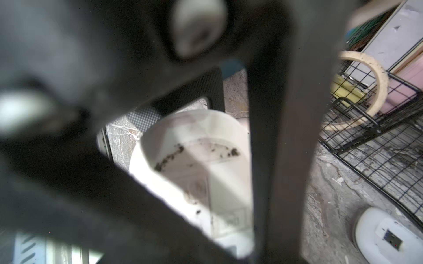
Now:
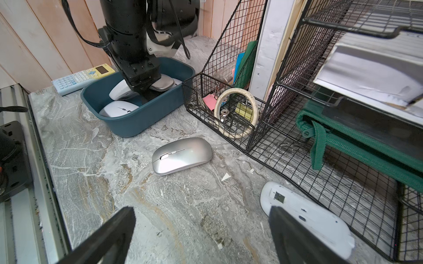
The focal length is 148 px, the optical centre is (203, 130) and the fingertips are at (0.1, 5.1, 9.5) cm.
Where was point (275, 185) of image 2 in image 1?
[388, 219]
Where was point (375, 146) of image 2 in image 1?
out of view
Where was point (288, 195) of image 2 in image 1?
[411, 242]
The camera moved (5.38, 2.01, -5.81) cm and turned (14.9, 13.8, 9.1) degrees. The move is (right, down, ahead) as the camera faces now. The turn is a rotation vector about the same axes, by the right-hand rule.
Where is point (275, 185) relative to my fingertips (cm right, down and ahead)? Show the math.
Same point in image 1: (388, 219)
Lens distortion: small
Corrected for the turn = (388, 219) rotated by (-14.9, -13.8, -9.1) degrees = (348, 222)
Shift in x = 348 - 275 = 73 px
Pixels from centre = 348 - 203 = 145 px
Depth = (focal length * move right - pixels from centre * move ahead) / shift = (148 * 5.38 - 145 * (-5.81)) / 73 = (796.24 - (-842.45)) / 73 = 1638.69 / 73 = 22.4 cm
Right of the camera ~ 11.0 cm
Down from the camera ~ 7.9 cm
Offset = (right, down, depth) - fingertips = (11.0, 7.9, 22.4) - (0.1, 5.1, 9.5) = (10.9, 2.8, 12.9) cm
Between the fingers? no
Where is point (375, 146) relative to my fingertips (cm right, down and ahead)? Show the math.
Same point in image 1: out of view, so can't triangulate
Depth by eye ~ 15.9 cm
Right of the camera = (x - centre x) * depth / focal length = (375 - 203) * 15.9 / 148 = 18.5 cm
Down from the camera = (y - centre y) * depth / focal length = (146 - 130) * 15.9 / 148 = 1.7 cm
Offset = (right, down, depth) - fingertips = (18.5, 1.7, 15.9) - (0.1, 5.1, 9.5) = (18.4, -3.4, 6.4) cm
Between the fingers? no
